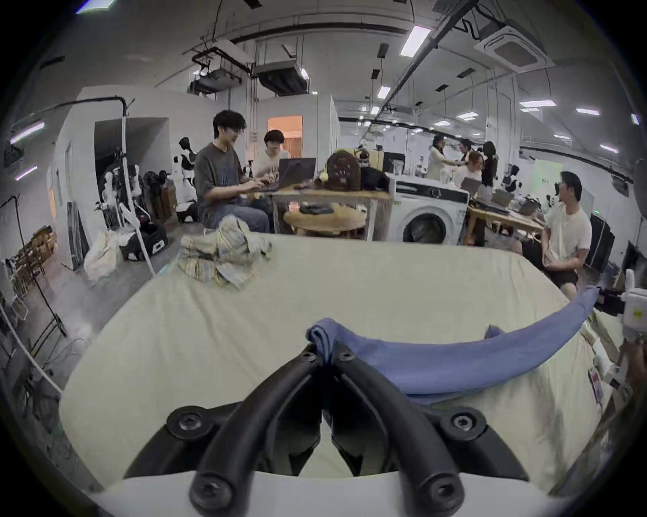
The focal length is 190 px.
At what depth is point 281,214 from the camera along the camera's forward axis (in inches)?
64.11

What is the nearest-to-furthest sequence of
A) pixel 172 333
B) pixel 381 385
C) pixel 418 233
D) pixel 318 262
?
pixel 381 385
pixel 172 333
pixel 318 262
pixel 418 233

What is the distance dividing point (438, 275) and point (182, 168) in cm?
373.2

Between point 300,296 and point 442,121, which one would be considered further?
point 442,121

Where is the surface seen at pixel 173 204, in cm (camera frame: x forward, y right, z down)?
(334.4, -337.0, -123.0)

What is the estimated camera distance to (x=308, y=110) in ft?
15.16

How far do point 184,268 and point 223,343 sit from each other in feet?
1.25

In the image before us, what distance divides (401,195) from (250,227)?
102.1 centimetres

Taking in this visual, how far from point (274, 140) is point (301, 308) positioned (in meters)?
1.72

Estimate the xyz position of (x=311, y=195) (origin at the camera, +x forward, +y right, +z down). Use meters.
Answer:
(1.173, -0.078, -0.405)

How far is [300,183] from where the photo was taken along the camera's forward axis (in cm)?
132.8

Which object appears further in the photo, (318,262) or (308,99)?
(308,99)

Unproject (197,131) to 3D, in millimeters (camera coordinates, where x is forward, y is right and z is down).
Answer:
(3443, -3185, -3238)

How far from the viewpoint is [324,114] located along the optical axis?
4712 millimetres

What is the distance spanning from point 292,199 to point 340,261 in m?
0.87

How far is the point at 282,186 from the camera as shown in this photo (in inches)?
48.30

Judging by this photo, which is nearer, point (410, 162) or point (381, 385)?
point (381, 385)

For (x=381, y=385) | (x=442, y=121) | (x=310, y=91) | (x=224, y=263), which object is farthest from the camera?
(x=442, y=121)

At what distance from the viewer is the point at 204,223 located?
131.5 centimetres

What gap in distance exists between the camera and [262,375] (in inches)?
12.25

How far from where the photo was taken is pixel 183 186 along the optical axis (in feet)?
8.82

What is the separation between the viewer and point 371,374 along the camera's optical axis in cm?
7.3

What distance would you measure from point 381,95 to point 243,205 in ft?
22.24
